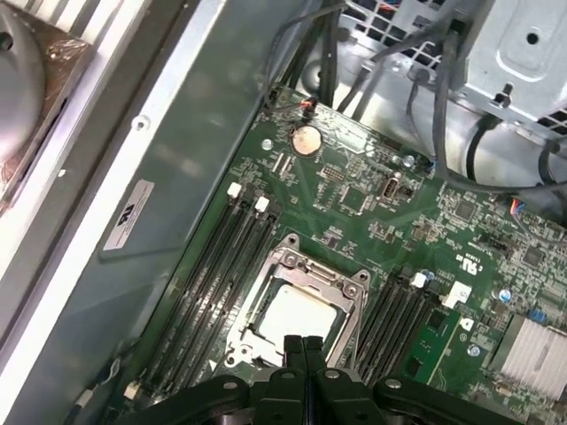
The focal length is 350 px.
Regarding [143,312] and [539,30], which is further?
[143,312]

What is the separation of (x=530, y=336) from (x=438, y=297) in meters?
0.069

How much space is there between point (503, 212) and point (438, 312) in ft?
0.289

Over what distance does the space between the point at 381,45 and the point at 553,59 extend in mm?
119

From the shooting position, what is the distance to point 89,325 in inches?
6.16

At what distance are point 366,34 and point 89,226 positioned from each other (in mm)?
239

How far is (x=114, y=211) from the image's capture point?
99 mm

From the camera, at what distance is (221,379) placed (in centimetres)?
10.5

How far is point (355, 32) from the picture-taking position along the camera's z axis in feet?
0.849

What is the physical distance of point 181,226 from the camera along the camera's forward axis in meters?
0.214

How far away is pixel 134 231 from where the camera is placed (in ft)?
0.488

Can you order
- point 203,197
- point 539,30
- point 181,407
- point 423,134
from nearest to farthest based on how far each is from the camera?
1. point 181,407
2. point 539,30
3. point 203,197
4. point 423,134

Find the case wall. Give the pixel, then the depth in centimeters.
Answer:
[151, 204], 15.3 centimeters

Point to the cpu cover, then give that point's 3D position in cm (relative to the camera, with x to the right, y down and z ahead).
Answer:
(311, 266), at (2.0, 3.4, 23.9)

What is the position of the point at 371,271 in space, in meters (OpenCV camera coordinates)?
(0.063, 0.038, 0.246)

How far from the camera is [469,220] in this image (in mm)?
248

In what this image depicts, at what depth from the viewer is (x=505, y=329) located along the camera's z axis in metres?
0.245

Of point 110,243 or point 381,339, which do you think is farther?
point 381,339

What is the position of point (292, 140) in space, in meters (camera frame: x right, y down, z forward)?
(0.008, -0.053, 0.243)
